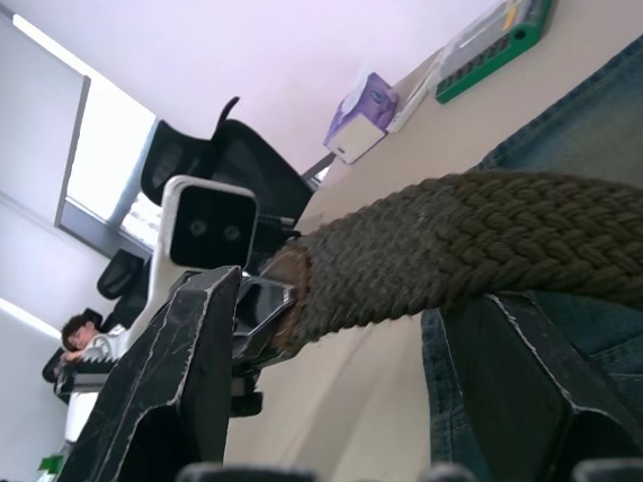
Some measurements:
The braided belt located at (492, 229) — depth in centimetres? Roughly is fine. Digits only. 8
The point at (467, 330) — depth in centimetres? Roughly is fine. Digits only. 9
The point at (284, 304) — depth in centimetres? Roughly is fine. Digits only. 10
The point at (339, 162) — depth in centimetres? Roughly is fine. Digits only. 79
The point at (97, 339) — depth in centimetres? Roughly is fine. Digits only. 26
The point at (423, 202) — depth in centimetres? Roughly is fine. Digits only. 8
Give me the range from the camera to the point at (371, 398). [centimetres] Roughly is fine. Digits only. 32
